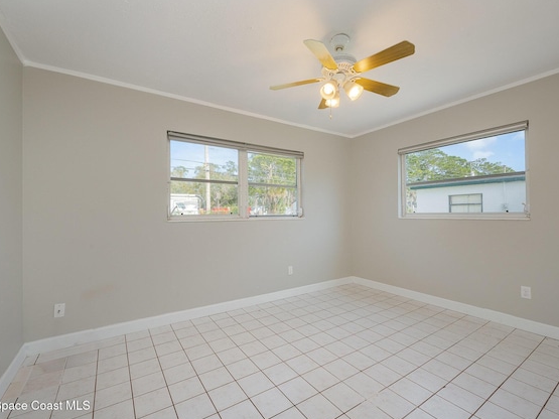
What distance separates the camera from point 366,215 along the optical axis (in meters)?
4.21

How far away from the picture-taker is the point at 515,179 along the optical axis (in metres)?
2.79

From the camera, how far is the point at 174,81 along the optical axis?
100 inches

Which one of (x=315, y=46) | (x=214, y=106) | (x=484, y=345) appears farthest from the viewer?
(x=214, y=106)

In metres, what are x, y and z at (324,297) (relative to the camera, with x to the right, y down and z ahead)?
(0.65, 1.29, 3.65)

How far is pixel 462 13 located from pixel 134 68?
2.67 m

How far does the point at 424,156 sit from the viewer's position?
358cm

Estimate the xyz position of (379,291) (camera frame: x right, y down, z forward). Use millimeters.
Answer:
(1546, 1282, 3928)

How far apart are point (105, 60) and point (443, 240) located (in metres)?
4.17

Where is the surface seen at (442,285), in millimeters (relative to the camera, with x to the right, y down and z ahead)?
(2092, 981, 3260)

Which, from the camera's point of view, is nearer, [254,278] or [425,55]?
[425,55]

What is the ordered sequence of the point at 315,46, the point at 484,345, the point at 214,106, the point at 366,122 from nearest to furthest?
1. the point at 315,46
2. the point at 484,345
3. the point at 214,106
4. the point at 366,122

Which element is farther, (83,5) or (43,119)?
(43,119)

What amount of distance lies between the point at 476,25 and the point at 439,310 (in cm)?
295

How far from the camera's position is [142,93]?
2676 millimetres

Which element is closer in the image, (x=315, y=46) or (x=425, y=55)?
(x=315, y=46)

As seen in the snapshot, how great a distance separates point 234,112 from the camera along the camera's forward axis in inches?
128

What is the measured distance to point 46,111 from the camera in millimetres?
2229

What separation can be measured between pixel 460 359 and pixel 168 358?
2.46 m

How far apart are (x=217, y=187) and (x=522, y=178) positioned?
3432mm

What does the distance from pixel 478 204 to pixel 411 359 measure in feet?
6.71

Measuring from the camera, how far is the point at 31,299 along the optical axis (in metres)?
2.14

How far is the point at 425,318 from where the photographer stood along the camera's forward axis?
2915mm
